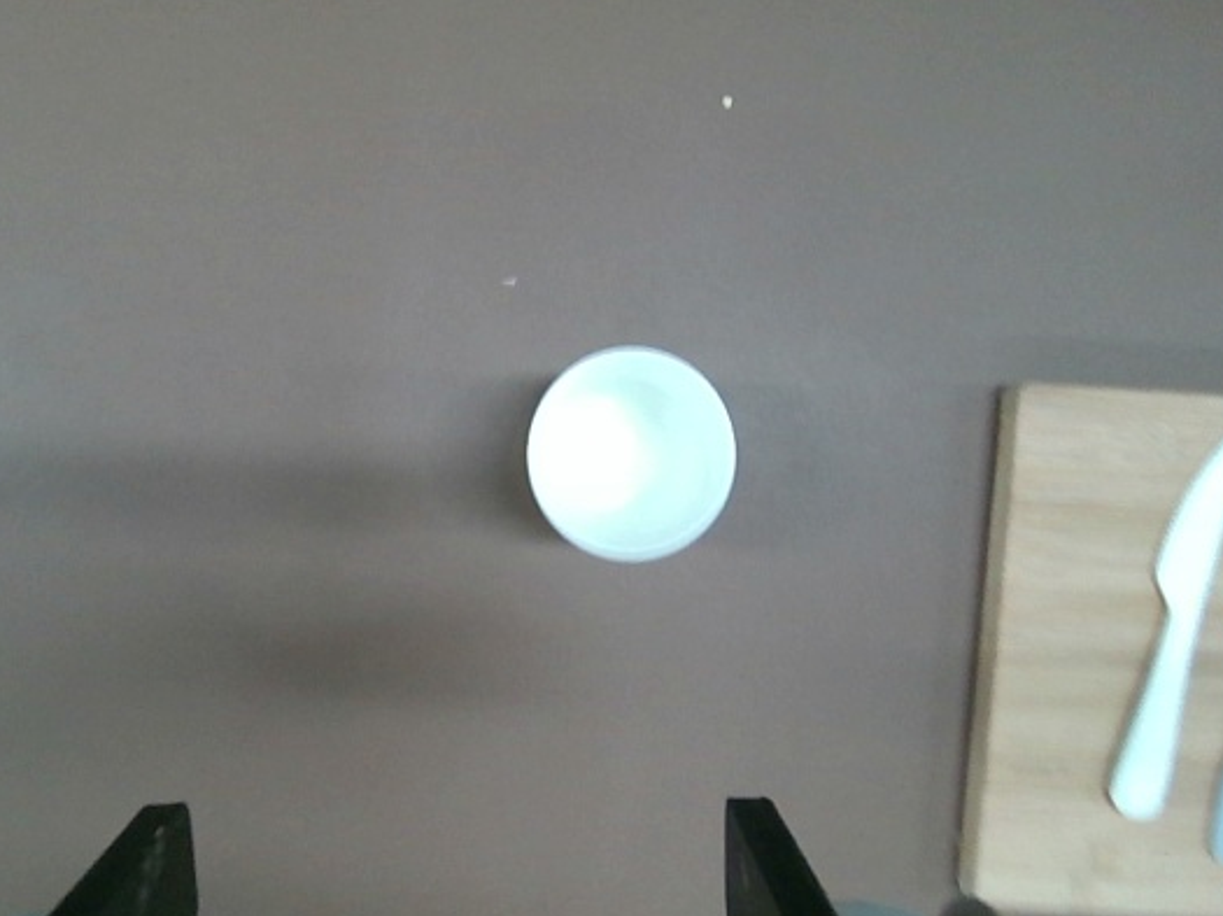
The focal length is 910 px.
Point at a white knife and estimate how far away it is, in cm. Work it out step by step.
Pixel: (1203, 516)
Edges: (1127, 817), (1219, 446)
Span in the image = √((1219 − 1127)² + (817 − 446)²) = 382 px
Physical span ≈ 17.0 cm
Distance from the camera = focal length × physical span / span in the image = 910 × 17.0 / 382 = 40.5 cm
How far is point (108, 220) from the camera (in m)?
0.403
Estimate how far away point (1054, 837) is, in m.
0.404
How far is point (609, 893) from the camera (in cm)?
41.7
